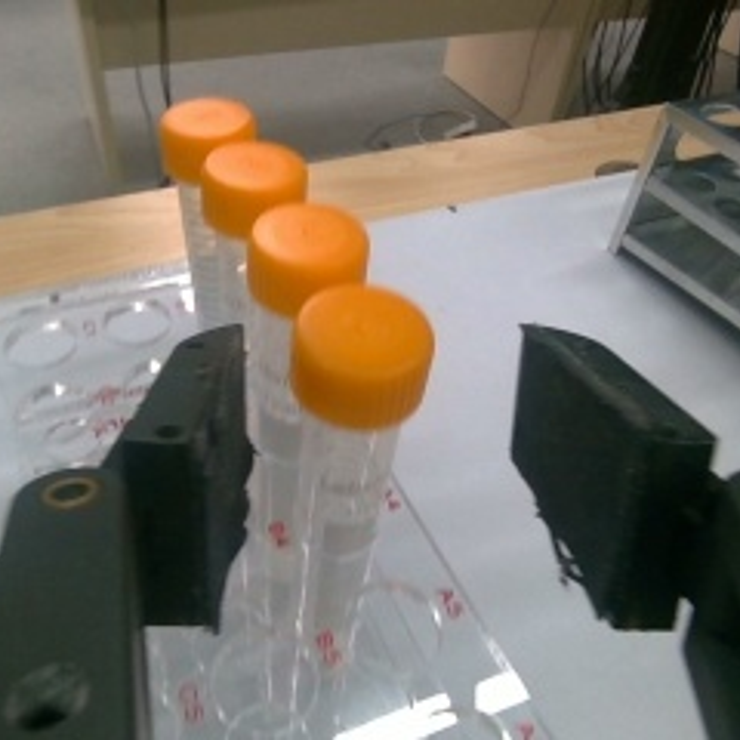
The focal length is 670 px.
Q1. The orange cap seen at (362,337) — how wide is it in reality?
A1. roughly 1.9 centimetres

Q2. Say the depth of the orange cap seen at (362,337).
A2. roughly 9.4 centimetres

